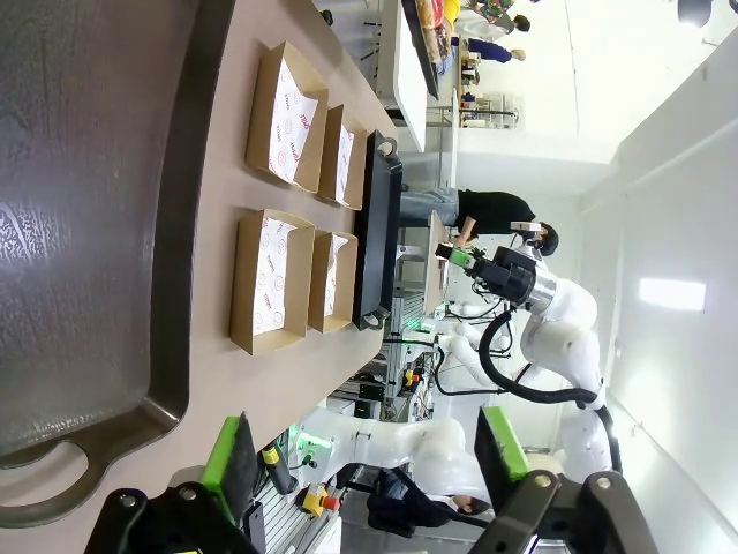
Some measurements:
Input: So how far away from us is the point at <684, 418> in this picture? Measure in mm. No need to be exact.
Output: The range from the camera to the point at <684, 418> is 2180 millimeters.
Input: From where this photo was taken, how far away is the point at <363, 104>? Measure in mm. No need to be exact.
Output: The point at <363, 104> appears at a camera distance of 752 millimeters.
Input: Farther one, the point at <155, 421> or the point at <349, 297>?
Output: Of the point at <155, 421> and the point at <349, 297>, the one sitting further away is the point at <349, 297>.
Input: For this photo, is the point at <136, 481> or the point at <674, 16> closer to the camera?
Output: Between the point at <136, 481> and the point at <674, 16>, the one closer to the camera is the point at <136, 481>.
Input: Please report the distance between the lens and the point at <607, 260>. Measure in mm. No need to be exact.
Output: The point at <607, 260> lies at roughly 3830 millimeters from the camera.
